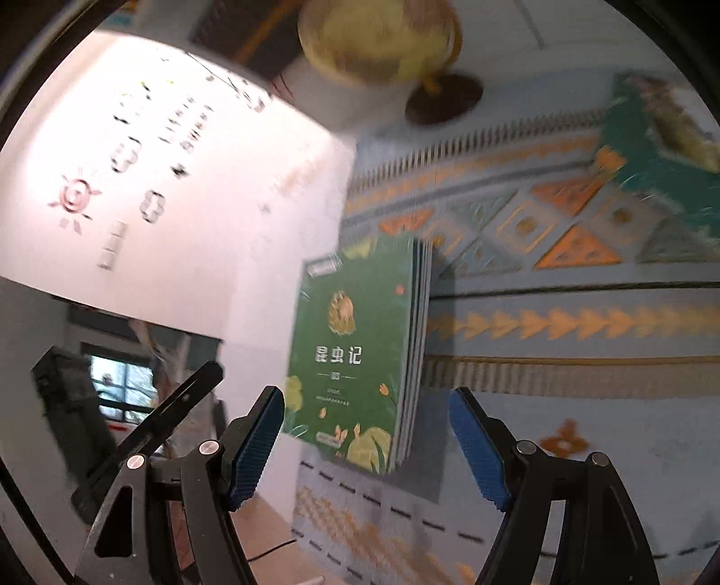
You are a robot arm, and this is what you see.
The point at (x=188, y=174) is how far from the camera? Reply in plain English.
About 1.192 metres.
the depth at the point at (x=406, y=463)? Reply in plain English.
It's about 0.243 metres away.
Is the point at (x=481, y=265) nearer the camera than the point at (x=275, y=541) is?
Yes.
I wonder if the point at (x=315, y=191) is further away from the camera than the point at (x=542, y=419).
Yes.
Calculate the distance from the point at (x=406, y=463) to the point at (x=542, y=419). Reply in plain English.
Roughly 0.135 metres.
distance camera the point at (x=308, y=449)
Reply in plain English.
Its depth is about 0.341 metres.
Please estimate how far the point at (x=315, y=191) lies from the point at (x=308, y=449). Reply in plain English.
Somewhere around 0.453 metres.
